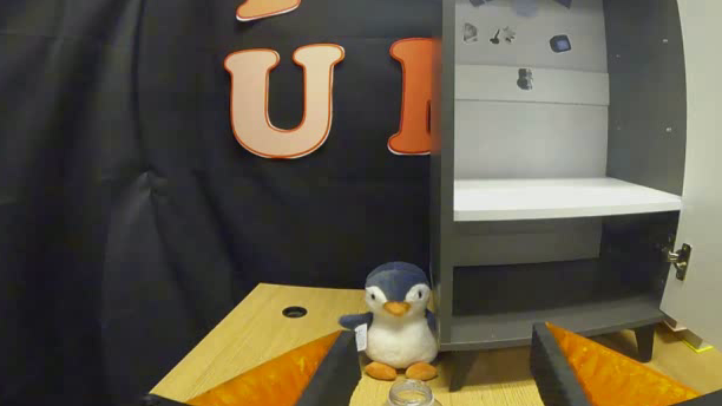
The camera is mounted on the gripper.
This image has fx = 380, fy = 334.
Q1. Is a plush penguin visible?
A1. Yes

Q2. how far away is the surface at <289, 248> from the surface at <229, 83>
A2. 55.3 cm

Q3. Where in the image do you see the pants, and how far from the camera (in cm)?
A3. No pants visible

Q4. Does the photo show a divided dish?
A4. No

